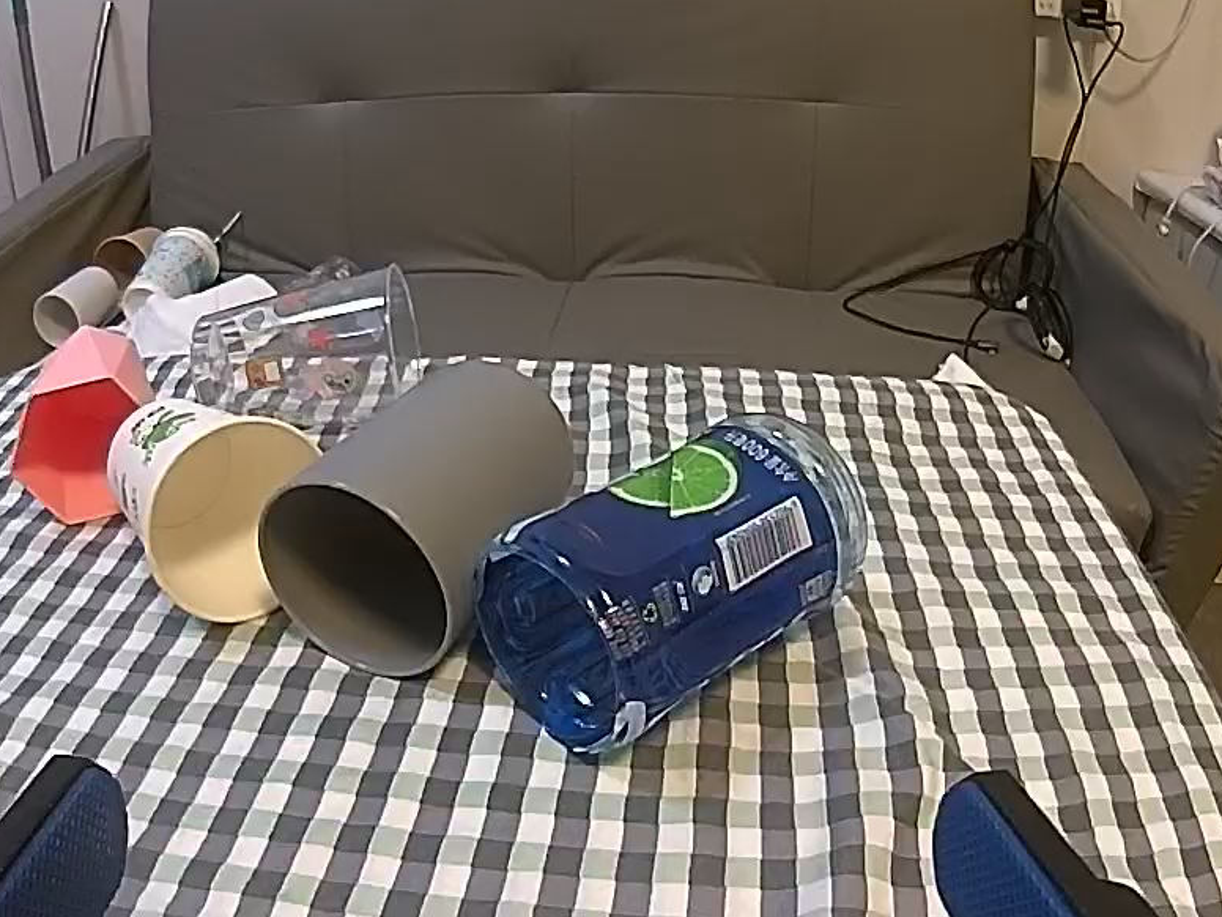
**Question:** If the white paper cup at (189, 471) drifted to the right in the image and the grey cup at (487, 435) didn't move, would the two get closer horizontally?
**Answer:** yes

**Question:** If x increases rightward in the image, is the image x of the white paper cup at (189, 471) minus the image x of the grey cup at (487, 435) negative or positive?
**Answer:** negative

